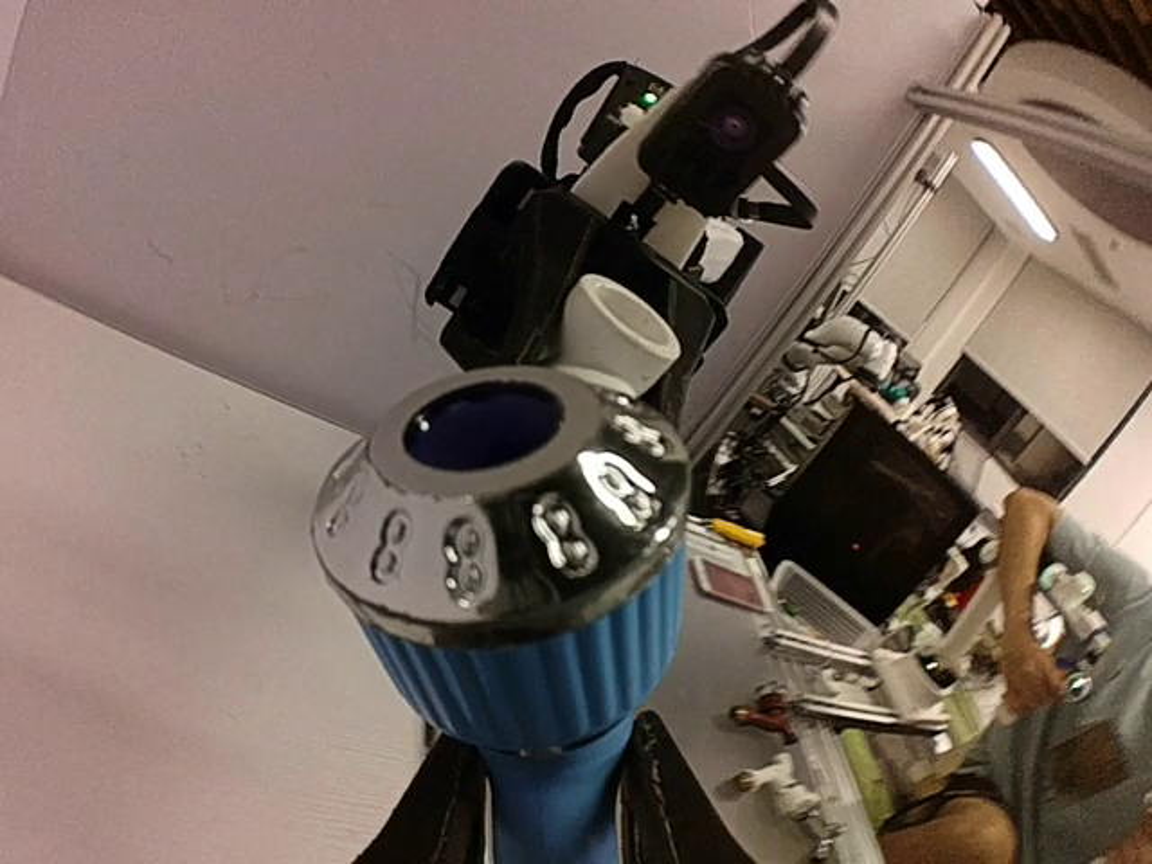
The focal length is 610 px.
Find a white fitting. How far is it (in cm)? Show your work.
Pixel: (618, 346)
Edge pixels: (563, 314), (671, 365)
Size in the image = √((671 − 563)² + (365 − 314)²) = 119 px
True size ≈ 3.1 cm
Depth = focal length × true size / size in the image = 610 × 3.1 / 119 = 15.9 cm
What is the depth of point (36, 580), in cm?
36.8
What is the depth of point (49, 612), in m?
0.358
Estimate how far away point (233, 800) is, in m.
0.346
